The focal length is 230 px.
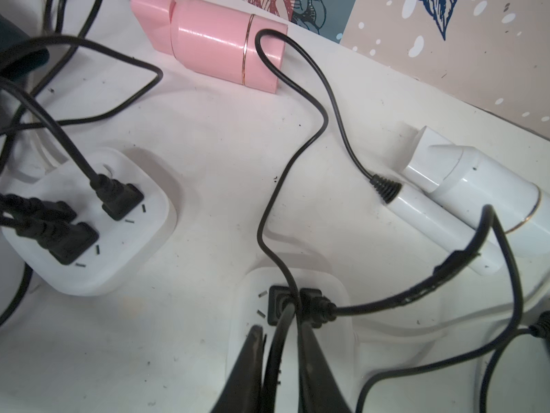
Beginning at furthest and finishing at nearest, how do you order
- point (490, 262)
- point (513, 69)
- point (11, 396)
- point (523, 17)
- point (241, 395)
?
point (513, 69) > point (523, 17) > point (490, 262) > point (11, 396) > point (241, 395)

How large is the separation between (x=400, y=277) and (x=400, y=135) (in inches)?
6.95

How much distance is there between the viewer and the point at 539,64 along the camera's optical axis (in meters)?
0.315

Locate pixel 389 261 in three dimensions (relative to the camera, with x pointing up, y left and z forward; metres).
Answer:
(-0.053, -0.121, 0.243)

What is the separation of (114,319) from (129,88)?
0.223m

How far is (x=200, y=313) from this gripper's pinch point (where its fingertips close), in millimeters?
129

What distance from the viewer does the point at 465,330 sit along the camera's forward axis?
23.0 cm

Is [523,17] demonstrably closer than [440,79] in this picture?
Yes

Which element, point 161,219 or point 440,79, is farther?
point 440,79

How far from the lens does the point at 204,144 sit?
0.254m

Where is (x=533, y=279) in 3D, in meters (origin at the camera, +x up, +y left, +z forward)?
(-0.079, -0.302, 0.263)

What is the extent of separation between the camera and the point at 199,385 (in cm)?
18.3

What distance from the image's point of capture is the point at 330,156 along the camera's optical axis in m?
0.276

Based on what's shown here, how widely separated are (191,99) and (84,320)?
22.3 cm

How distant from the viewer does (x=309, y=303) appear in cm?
16.5

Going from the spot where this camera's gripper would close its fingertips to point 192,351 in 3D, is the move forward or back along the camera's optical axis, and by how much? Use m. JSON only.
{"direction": "forward", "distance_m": 0.095}

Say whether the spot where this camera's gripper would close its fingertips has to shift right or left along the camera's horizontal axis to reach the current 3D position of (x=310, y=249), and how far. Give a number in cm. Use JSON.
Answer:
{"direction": "right", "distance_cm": 3.3}

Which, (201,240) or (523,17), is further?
(523,17)

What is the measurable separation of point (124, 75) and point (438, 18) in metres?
0.417

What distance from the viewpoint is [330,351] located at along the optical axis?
179mm

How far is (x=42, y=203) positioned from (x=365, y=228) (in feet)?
0.898

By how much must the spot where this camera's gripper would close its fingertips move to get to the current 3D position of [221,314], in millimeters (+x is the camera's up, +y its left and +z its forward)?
(-37, 49, 107)

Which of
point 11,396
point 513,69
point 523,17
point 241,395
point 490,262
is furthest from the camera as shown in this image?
point 513,69

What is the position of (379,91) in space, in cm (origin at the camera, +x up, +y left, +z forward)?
(15.6, -15.3, 33.1)

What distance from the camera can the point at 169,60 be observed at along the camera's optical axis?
0.286 meters

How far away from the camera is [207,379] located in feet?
0.609

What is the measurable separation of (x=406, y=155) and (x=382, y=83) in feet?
0.378
